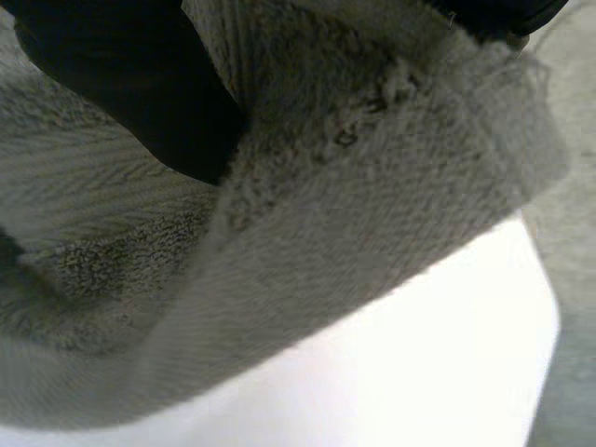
- Estimate the camera's range to the spot at pixel x=541, y=39.
[a] 77.1 cm
[b] 51.3 cm
- b
- What is the true 3D distance from the spot at pixel x=574, y=276 to the spot at pixel x=595, y=291?
[a] 1.7 cm
[b] 0.4 cm
[c] 0.8 cm
[d] 3.6 cm
- d
- Estimate the distance that separates the spot at pixel x=541, y=39 and the spot at pixel x=571, y=117.
[a] 5.8 cm
[b] 11.9 cm
- b
- What depth would a depth sensor at the camera report for the spot at pixel x=574, y=276?
[a] 57.8 cm
[b] 39.4 cm
- a
- How far off is the spot at pixel x=556, y=60 from the spot at pixel x=584, y=199?
[a] 10.3 cm
[b] 20.7 cm
- b
- Depth to the spot at pixel x=569, y=42, please.
[a] 29.9 cm
[b] 49.5 cm
[c] 82.0 cm
[d] 18.0 cm
- b
- i need the depth for the spot at pixel x=595, y=291
[a] 116.6 cm
[b] 27.6 cm
[c] 56.7 cm
- c
- Looking at this photo, what's the depth of the spot at pixel x=556, y=60?
[a] 51.0 cm
[b] 32.6 cm
[c] 20.9 cm
- a
